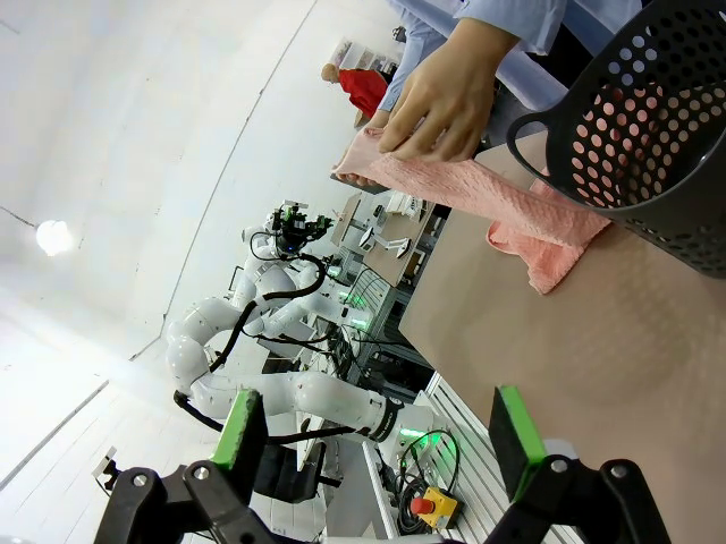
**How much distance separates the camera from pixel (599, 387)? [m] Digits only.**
0.437

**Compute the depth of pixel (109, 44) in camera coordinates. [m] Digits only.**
3.571

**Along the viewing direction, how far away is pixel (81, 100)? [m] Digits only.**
3.679

